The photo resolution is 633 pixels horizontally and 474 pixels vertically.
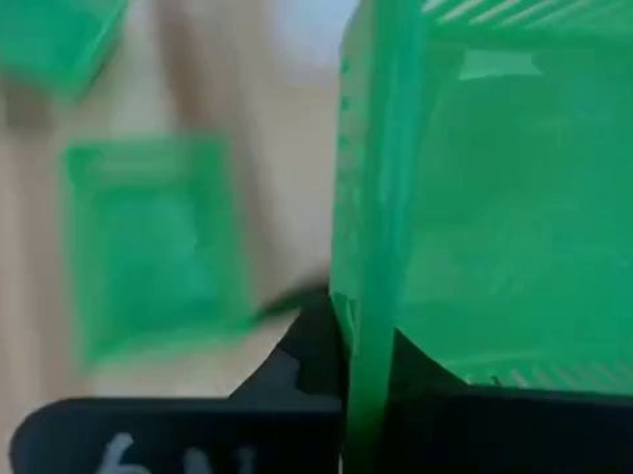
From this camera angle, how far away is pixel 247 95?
1.297 feet

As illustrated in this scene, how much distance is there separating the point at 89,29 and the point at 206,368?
11.92 inches

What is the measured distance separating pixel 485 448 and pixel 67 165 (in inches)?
14.50

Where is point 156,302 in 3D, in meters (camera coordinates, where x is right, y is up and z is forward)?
(-0.127, -0.051, 0.329)

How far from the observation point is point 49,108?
0.33m

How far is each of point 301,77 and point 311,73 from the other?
1.3 centimetres

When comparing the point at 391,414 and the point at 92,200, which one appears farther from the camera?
the point at 92,200

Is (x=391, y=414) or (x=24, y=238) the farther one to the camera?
(x=24, y=238)

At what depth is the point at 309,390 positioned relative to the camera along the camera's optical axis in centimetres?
6.1

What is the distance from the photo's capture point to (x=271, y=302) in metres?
0.36

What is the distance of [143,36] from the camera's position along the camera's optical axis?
14.73 inches

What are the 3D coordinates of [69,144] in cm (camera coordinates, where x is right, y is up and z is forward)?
(-20.1, 7.6, 33.3)

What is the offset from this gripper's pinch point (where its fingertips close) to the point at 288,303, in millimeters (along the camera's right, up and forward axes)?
(-27, -38, 256)

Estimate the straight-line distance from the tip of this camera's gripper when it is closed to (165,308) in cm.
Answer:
25.5

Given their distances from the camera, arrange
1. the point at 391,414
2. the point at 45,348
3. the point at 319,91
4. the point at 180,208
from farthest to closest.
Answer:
the point at 319,91 > the point at 180,208 > the point at 45,348 > the point at 391,414

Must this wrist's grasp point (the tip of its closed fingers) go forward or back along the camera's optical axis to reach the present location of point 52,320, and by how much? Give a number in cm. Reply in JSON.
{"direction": "forward", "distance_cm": 19.2}

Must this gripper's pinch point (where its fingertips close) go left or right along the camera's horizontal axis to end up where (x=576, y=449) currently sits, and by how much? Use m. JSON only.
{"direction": "right", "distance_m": 0.020}

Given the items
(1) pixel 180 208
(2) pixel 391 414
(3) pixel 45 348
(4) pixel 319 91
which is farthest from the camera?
(4) pixel 319 91

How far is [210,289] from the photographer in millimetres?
346

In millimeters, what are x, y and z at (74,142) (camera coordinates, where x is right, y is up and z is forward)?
(-197, 77, 334)

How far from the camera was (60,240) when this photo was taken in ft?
1.03

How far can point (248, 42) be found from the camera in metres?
0.41

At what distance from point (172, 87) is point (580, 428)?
397mm

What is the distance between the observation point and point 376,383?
6.6 centimetres

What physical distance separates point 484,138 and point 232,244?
0.767 ft

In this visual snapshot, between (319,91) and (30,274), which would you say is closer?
(30,274)

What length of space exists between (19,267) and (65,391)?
98 millimetres
